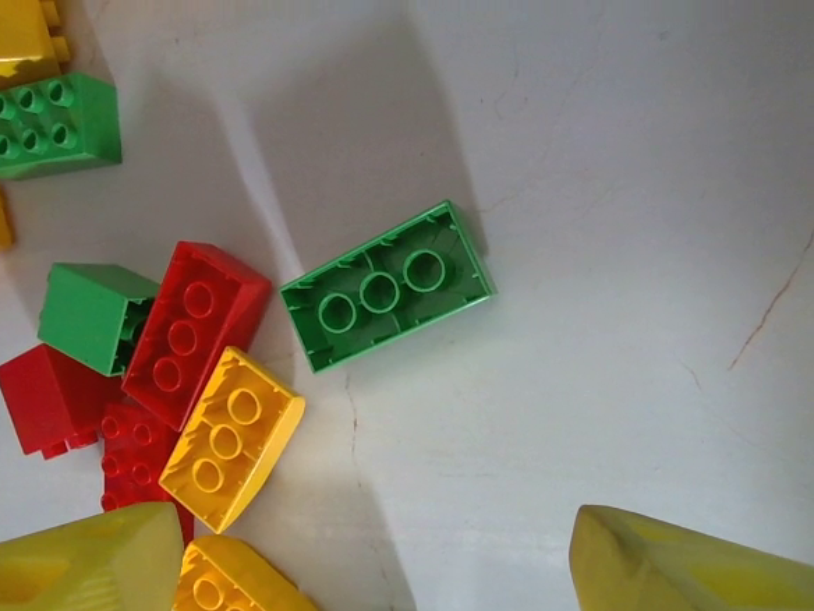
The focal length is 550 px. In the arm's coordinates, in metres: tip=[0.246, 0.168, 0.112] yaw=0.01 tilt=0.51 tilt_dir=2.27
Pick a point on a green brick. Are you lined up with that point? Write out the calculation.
Green brick: pixel (52, 126)
Where the gripper would land: (474, 412)
Error right in the picture ≈ -0.164 m
Error up in the picture ≈ 0.106 m
Picture right, in the arm's axes = (cos(yaw), sin(yaw)) = (cos(0.01), sin(0.01)) = (1.000, 0.010)
Picture up, in the arm's axes = (-sin(yaw), cos(yaw)) = (-0.010, 1.000)
Move = error right × picture right + error up × picture up = -0.164 × (1.000, 0.010) + 0.106 × (-0.010, 1.000) = (-0.165, 0.104) m
Goal = tip + move = (0.246, 0.168) + (-0.165, 0.104) = (0.081, 0.272) m
Length of the move = √((-0.165)² + 0.104²) = 0.195 m
Lined up (within 0.02 m)? 0.195 ≥ 0.02, so no
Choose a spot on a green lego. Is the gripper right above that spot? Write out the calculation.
Green lego: pixel (420, 272)
Where the gripper would land: (474, 412)
Error right in the picture ≈ -0.015 m
Error up in the picture ≈ 0.046 m
Picture right, in the arm's axes = (cos(yaw), sin(yaw)) = (cos(0.01), sin(0.01)) = (1.000, 0.010)
Picture up, in the arm's axes = (-sin(yaw), cos(yaw)) = (-0.010, 1.000)
Move = error right × picture right + error up × picture up = -0.015 × (1.000, 0.010) + 0.046 × (-0.010, 1.000) = (-0.015, 0.046) m
Goal = tip + move = (0.246, 0.168) + (-0.015, 0.046) = (0.231, 0.214) m
Length of the move = √((-0.015)² + 0.046²) = 0.048 m
Lined up (within 0.02 m)? 0.048 ≥ 0.02, so no
